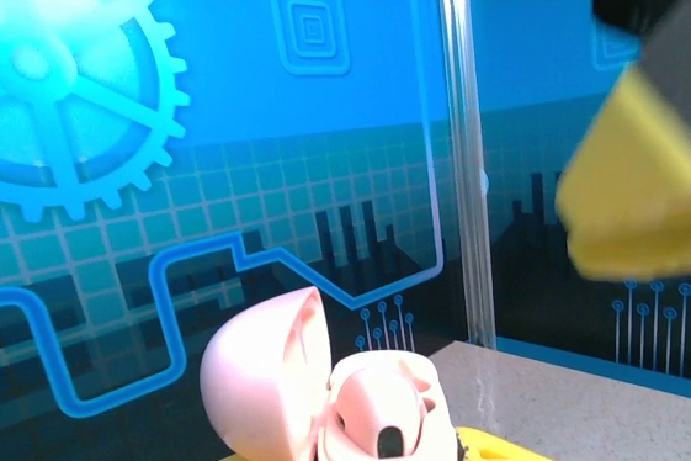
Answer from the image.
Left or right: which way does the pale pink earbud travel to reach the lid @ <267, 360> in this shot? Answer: Left.
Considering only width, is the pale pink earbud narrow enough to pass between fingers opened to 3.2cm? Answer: Yes.
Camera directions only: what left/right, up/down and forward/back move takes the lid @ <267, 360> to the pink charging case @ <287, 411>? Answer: Right 0.3cm / down 0.7cm / back 0.1cm.
